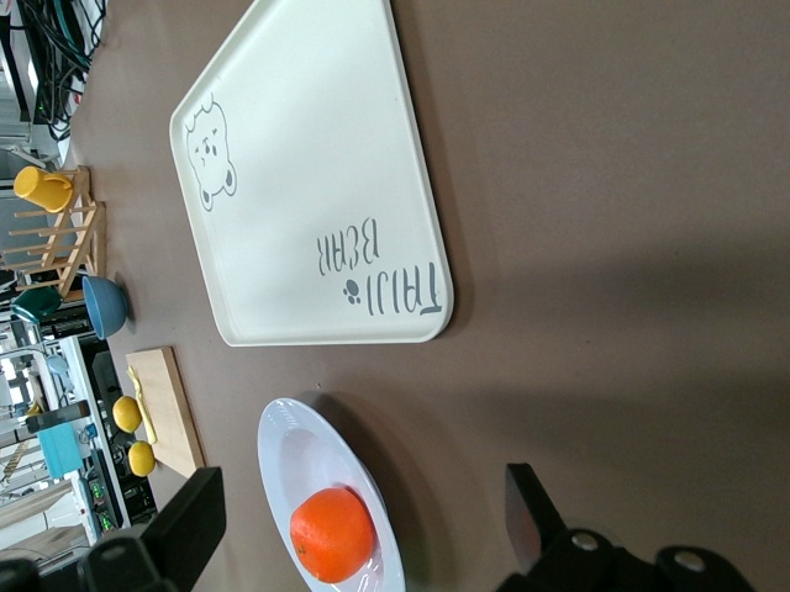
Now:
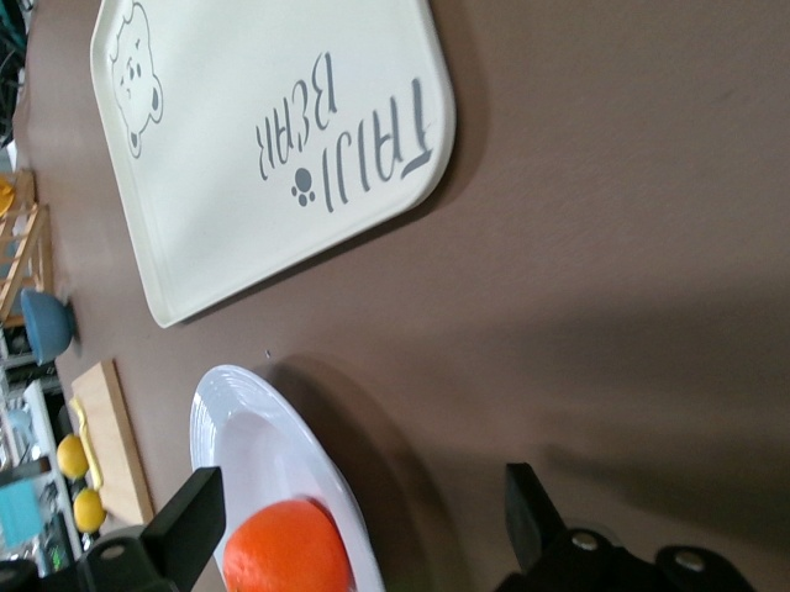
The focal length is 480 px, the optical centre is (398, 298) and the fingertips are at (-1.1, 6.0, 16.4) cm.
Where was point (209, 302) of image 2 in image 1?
[272, 342]
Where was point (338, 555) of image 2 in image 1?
[368, 526]
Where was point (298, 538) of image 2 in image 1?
[340, 513]
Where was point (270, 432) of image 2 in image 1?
[319, 442]
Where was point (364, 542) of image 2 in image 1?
[385, 517]
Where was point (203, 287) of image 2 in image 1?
[266, 328]
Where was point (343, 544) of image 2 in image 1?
[371, 518]
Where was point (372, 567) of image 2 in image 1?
[390, 535]
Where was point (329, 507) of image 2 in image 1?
[361, 493]
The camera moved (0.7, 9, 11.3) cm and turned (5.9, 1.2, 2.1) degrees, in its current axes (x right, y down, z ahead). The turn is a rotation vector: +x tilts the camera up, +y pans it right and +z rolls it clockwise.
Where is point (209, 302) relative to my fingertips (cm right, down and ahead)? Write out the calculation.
In image 1: (272, 342)
Lens distortion: small
Without the rotation = (272, 342) rotated by (-5.9, -1.2, -2.1) degrees = (262, 398)
Parallax in y = 398 - 302 = 96 px
Pixels from centre = 398 - 298 = 100 px
Depth = (focal length * move down - pixels from centre * move ahead) / parallax = (480 * 9 - 100 * 11.3) / 96 = (4320 - 1130) / 96 = 3190 / 96 = 33.2 cm
Right of the camera = (x - centre x) * depth / focal length = (209 - 398) * 33.2 / 480 = -13.1 cm
Down from the camera = (y - centre y) * depth / focal length = (302 - 298) * 33.2 / 480 = 0.3 cm
From the fingertips = (right, down, depth) - fingertips = (-13.1, 0.3, 33.2) - (-1.1, 6.0, 16.4) = (-12.0, -5.7, 16.8) cm
Between the fingers? no
